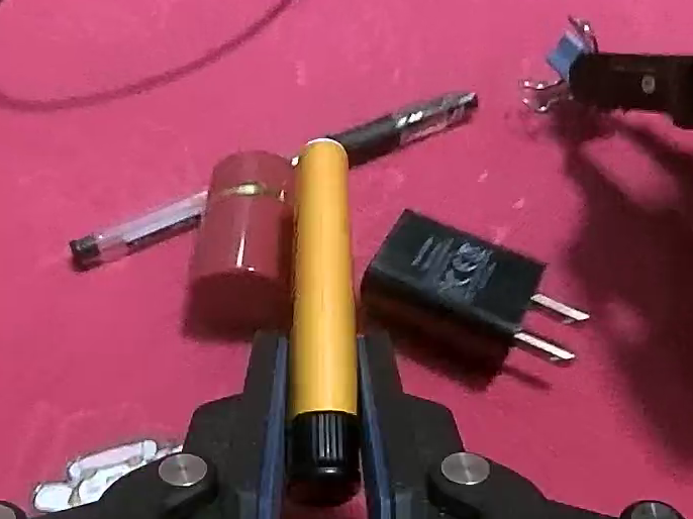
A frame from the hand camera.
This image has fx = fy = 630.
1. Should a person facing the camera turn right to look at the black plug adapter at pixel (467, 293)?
no
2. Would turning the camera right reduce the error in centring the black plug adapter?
yes
